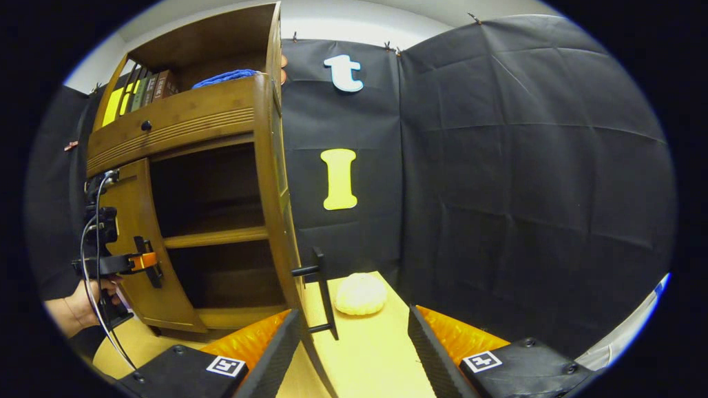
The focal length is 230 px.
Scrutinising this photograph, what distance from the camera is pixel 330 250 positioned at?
3.677ft

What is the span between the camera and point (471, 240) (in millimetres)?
795

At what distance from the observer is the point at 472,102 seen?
0.724 m

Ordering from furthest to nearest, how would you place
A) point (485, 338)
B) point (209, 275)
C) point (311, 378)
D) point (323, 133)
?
point (323, 133)
point (209, 275)
point (311, 378)
point (485, 338)

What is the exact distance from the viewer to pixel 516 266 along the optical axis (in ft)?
1.920

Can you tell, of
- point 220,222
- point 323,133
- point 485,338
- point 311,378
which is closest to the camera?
point 485,338

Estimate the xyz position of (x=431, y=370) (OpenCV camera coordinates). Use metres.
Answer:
(0.040, 0.096, 0.073)

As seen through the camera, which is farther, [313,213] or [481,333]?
[313,213]

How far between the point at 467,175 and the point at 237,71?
0.875m

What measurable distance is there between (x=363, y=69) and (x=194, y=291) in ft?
4.790

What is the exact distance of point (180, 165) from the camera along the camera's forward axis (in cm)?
63.1

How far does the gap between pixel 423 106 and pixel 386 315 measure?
1.059 metres

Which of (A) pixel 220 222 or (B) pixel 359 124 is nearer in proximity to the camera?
(A) pixel 220 222

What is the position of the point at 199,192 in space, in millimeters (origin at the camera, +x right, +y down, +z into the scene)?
(-572, -38, 676)

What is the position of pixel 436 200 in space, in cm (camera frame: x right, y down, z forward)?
(39.0, 0.1, 98.7)

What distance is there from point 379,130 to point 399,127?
0.135 metres

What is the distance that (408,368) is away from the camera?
14.56 inches

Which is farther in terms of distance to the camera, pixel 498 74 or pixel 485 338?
pixel 498 74

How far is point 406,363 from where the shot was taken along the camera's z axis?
38.5 cm

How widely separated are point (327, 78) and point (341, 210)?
798 mm

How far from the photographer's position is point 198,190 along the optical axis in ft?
2.209

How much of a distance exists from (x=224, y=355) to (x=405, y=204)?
1.201 m

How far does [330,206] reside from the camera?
1087mm
